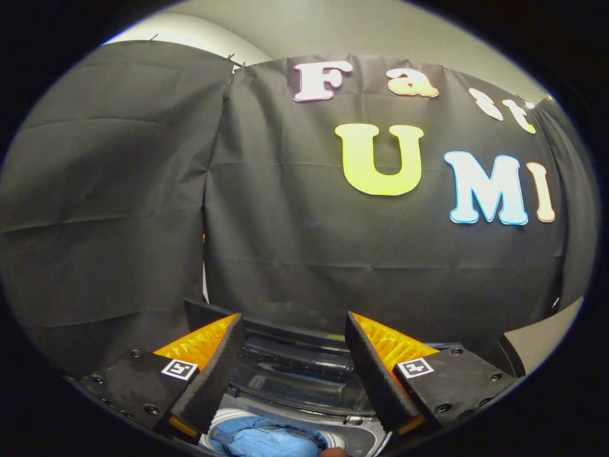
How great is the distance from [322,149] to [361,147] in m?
0.149

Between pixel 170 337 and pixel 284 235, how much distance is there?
0.617 meters

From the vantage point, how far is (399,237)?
2.201 feet

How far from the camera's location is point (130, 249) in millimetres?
484

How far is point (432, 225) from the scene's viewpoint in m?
0.638

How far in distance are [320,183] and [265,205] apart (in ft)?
0.708

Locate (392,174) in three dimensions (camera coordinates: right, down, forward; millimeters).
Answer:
(321, -229, 690)

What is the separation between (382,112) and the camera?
0.689 meters

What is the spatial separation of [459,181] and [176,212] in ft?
3.390

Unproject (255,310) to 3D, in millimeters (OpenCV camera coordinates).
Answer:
(-177, 344, 692)

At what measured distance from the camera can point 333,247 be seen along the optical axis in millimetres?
711

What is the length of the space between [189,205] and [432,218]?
867mm

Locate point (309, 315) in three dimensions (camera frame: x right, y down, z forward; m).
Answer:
(0.022, 0.364, 0.704)

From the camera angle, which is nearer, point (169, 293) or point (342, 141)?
point (169, 293)

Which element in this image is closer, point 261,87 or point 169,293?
point 169,293

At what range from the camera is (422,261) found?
25.25 inches

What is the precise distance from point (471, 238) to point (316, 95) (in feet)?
2.986

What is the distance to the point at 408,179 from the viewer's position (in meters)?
0.673

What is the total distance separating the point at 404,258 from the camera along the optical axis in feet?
2.168

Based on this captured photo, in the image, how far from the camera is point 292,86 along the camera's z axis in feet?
2.458

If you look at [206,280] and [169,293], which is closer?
[169,293]
